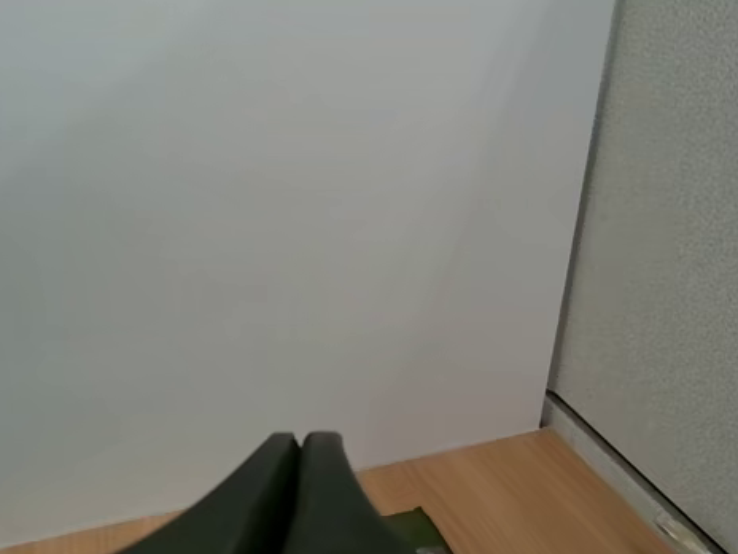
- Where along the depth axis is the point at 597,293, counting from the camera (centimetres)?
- 55.5 centimetres.
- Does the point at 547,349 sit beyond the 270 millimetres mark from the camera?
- Yes.
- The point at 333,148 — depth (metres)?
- 0.443 metres.
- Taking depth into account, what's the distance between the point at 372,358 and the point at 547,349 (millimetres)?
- 189 millimetres.
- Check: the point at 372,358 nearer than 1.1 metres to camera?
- Yes.
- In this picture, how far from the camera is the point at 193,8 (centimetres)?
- 37.3 centimetres.
